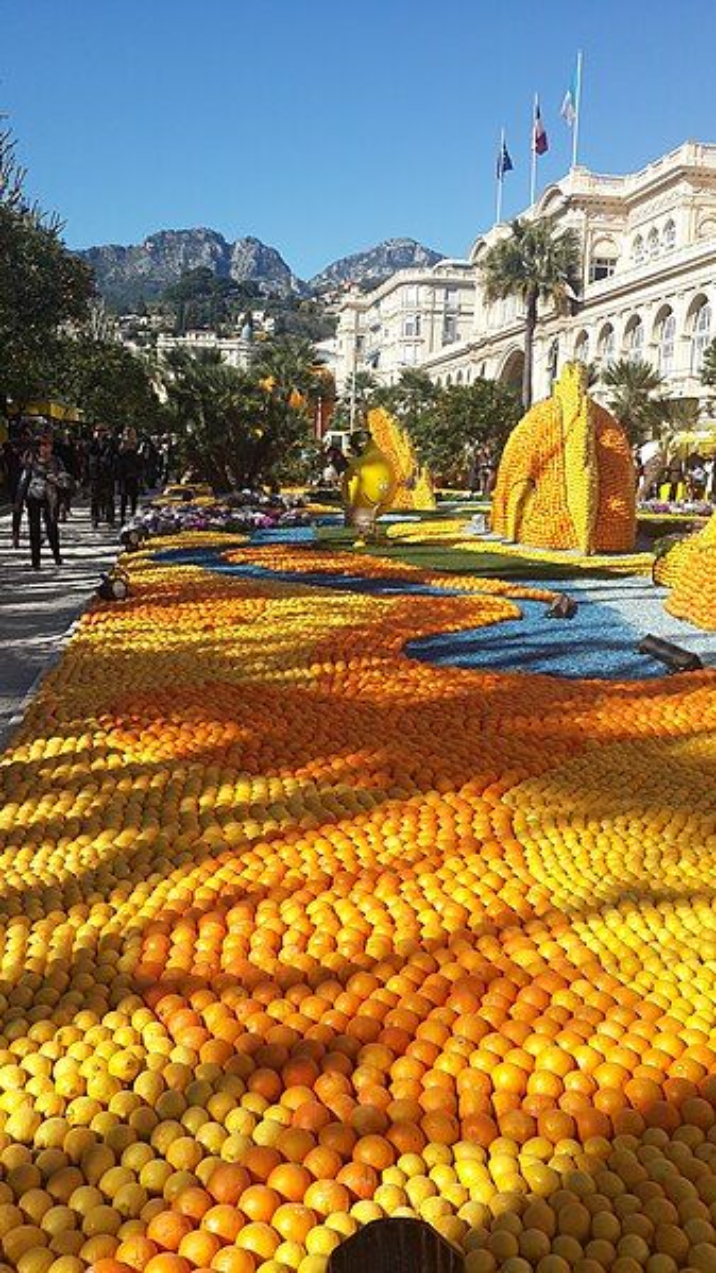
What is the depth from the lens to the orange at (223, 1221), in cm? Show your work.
Edges: (205, 1214), (238, 1234)
Real size across the view ≈ 9.0 cm
Apparent size = √((238 − 205)² + (1234 − 1214)²) = 39 px
Focal length ≈ 1110 px
Distance = focal length × real size / apparent size = 1110 × 9.0 / 39 = 256.2 cm
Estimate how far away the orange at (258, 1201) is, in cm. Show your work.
Edges: (268, 1187), (249, 1220)
Real size across the view ≈ 9.0 cm
Apparent size = √((268 − 249)² + (1220 − 1187)²) = 38 px
Distance = focal length × real size / apparent size = 1110 × 9.0 / 38 = 262.9 cm
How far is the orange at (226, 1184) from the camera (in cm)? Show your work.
Edges: (206, 1183), (250, 1183)
Real size across the view ≈ 10.6 cm
Apparent size = 250 − 206 = 44 px
Distance = focal length × real size / apparent size = 1110 × 10.6 / 44 = 267.4 cm
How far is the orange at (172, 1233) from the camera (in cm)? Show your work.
Edges: (183, 1215), (158, 1250)
Real size across the view ≈ 10.0 cm
Apparent size = √((183 − 158)² + (1250 − 1215)²) = 43 px
Distance = focal length × real size / apparent size = 1110 × 10.0 / 43 = 258.1 cm
